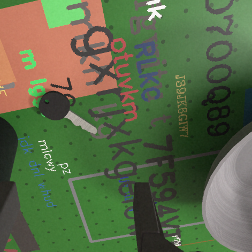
What is the vertical displacement of the key from the gripper axis in the tool frame?
13 mm up.

How far is the key laterally from where the fingertips are?
19 mm left.

How far into the scene is the key, counting from the camera?
217 mm.

